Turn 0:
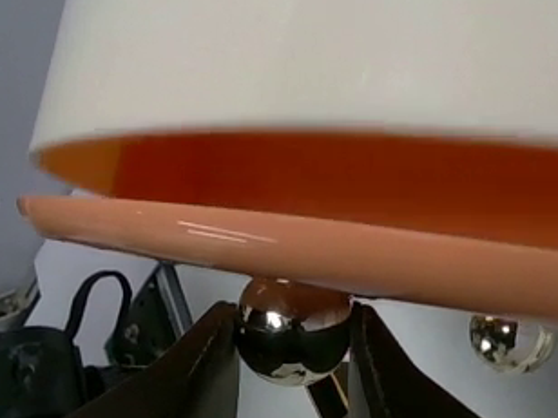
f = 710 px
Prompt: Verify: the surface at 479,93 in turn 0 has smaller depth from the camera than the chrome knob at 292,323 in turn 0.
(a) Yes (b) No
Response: a

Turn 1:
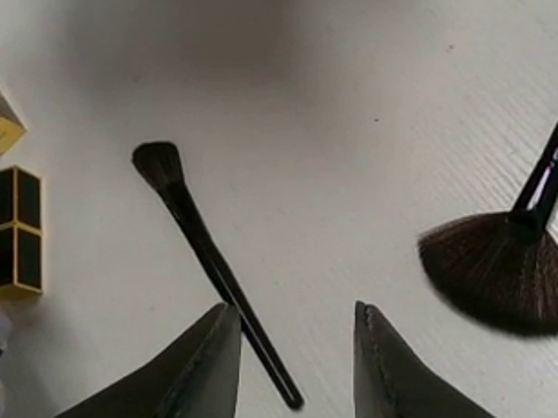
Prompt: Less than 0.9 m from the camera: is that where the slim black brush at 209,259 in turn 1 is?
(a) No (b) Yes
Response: b

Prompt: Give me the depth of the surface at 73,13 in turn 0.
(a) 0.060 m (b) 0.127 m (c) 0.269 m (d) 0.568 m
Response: b

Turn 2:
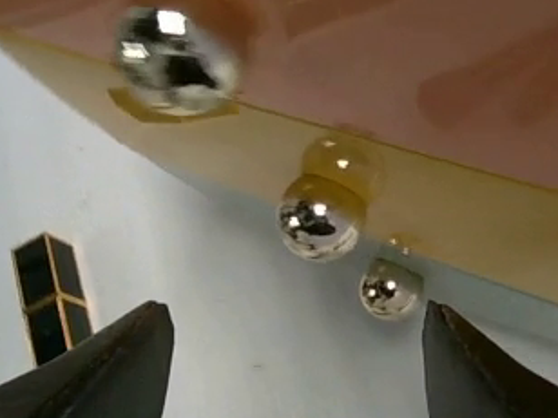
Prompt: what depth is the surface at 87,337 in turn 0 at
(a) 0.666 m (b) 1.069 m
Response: a

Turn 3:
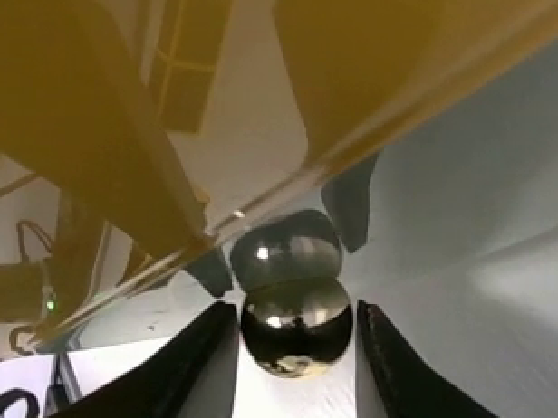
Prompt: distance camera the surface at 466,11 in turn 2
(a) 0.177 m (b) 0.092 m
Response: b

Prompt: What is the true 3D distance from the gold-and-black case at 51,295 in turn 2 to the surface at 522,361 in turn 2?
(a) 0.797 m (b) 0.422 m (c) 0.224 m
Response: c

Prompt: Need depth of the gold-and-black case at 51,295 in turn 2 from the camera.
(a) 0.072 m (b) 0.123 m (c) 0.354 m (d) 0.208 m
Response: c

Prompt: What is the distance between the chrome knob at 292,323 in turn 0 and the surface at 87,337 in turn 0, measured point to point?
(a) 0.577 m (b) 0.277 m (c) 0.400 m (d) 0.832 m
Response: a

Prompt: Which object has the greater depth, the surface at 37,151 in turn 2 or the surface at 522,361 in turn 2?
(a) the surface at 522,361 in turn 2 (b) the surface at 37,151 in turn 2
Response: b

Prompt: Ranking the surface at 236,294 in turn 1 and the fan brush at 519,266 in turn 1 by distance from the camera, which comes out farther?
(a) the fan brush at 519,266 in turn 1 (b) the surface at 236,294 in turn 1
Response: b

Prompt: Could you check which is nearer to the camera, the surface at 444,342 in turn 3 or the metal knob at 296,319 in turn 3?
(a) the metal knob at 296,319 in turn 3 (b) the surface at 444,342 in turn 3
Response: a

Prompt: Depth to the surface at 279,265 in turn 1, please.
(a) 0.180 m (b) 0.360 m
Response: b

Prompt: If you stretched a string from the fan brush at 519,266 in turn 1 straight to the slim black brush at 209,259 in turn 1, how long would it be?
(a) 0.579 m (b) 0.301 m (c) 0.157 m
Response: c

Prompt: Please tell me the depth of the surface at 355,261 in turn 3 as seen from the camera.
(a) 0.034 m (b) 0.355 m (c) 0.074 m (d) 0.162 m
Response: d

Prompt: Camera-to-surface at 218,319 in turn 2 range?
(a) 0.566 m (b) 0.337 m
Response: b

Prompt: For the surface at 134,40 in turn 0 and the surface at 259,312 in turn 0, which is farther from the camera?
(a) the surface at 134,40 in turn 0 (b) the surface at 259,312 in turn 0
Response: b

